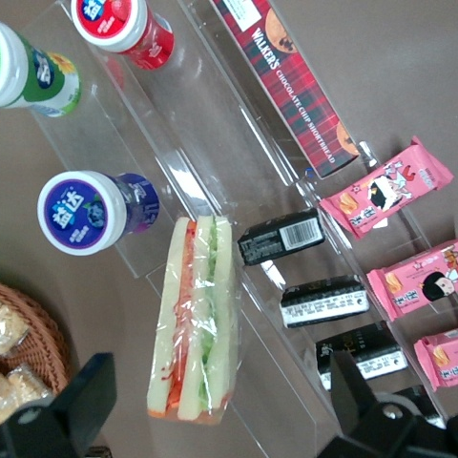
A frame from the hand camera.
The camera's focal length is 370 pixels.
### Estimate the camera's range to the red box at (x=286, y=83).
Maybe 12.6 in.

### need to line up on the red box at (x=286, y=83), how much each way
Correction is 1.6 in to the right and 6.2 in up.

